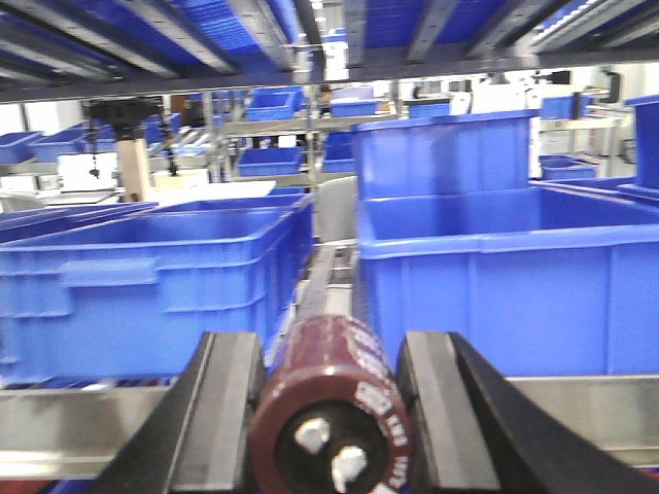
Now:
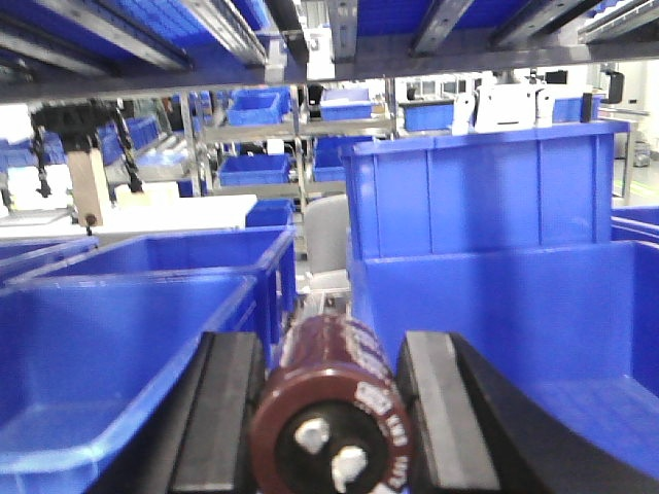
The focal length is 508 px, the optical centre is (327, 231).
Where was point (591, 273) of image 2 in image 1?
[516, 210]
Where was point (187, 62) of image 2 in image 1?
[237, 67]
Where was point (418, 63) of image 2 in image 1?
[410, 68]
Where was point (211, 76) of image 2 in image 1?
[254, 78]
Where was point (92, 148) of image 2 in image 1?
[138, 138]
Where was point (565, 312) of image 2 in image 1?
hidden
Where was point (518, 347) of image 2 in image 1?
hidden
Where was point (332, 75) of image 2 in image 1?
[345, 78]
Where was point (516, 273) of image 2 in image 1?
[467, 210]
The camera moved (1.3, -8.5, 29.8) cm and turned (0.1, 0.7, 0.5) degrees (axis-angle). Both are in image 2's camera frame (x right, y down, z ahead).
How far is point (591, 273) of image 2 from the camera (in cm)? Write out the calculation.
In image 1: (516, 210)
Lens distortion: small
Without the rotation = (516, 210) rotated by (-0.1, -0.7, -0.5) degrees = (509, 209)
Shift in x = 509 − 591 = -82 px
Pixels from centre = 509 − 327 = 182 px
Depth = (focal length × move right − pixels from centre × move ahead) / shift = (508 × 1.3 − 182 × 29.8) / (-82) = (660.4 − 5423.6) / (-82) = -4763.2 / (-82) = 58.1 cm
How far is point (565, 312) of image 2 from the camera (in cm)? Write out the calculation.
In image 1: hidden, so can't triangulate
Depth ≈ 59.2 cm
